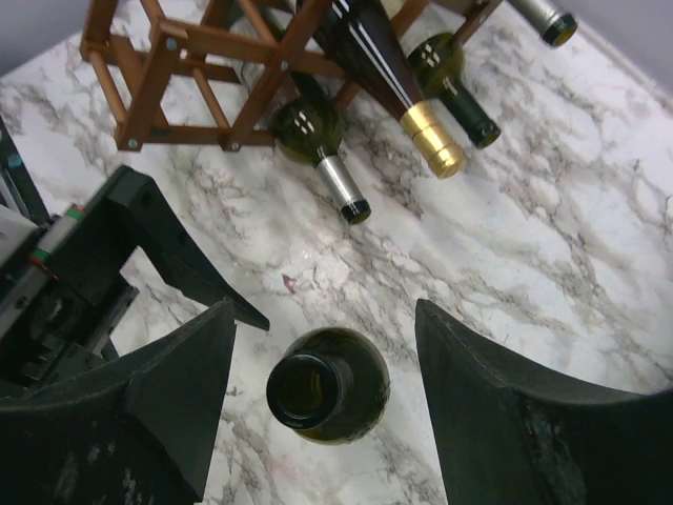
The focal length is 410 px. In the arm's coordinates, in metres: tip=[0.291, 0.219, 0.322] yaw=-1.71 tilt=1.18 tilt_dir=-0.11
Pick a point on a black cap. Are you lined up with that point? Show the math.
Black cap: at (562, 31)
Where the gripper would land, going straight down: (345, 341)
Offset right in the image: about 0.192 m
Offset up in the image: about 0.265 m
Image right, in the arm's axes = (cos(yaw), sin(yaw)) = (cos(-1.71), sin(-1.71)) = (-0.139, -0.990)
Image up, in the arm's axes = (-sin(yaw), cos(yaw)) = (0.990, -0.139)
Move = offset right * image right + offset up * image up = 0.192 * (-0.139, -0.990) + 0.265 * (0.990, -0.139) = (0.236, -0.227) m
Goal = tip + move = (0.291, 0.219) + (0.236, -0.227) = (0.527, -0.008) m
Length of the move = sqrt(0.236^2 + (-0.227)^2) = 0.327 m
Lined up (within 0.02 m)? 0.327 >= 0.02, so no
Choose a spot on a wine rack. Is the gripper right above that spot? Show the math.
Wine rack: at (145, 71)
Where the gripper would land, going straight down: (345, 341)
Offset right in the image: about -0.148 m
Offset up in the image: about 0.206 m
Image right, in the arm's axes = (cos(yaw), sin(yaw)) = (cos(-1.71), sin(-1.71)) = (-0.139, -0.990)
Image up, in the arm's axes = (-sin(yaw), cos(yaw)) = (0.990, -0.139)
Move = offset right * image right + offset up * image up = -0.148 * (-0.139, -0.990) + 0.206 * (0.990, -0.139) = (0.225, 0.118) m
Goal = tip + move = (0.291, 0.219) + (0.225, 0.118) = (0.516, 0.337) m
Length of the move = sqrt(0.225^2 + 0.118^2) = 0.254 m
Lined up (within 0.02 m)? 0.254 >= 0.02, so no
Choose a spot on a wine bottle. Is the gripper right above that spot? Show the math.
Wine bottle: at (302, 120)
Where the gripper would land, going straight down: (345, 341)
Offset right in the image: about -0.045 m
Offset up in the image: about 0.231 m
Image right, in the arm's axes = (cos(yaw), sin(yaw)) = (cos(-1.71), sin(-1.71)) = (-0.139, -0.990)
Image up, in the arm's axes = (-sin(yaw), cos(yaw)) = (0.990, -0.139)
Move = offset right * image right + offset up * image up = -0.045 * (-0.139, -0.990) + 0.231 * (0.990, -0.139) = (0.235, 0.012) m
Goal = tip + move = (0.291, 0.219) + (0.235, 0.012) = (0.526, 0.231) m
Length of the move = sqrt(0.235^2 + 0.012^2) = 0.235 m
Lined up (within 0.02 m)? 0.235 >= 0.02, so no
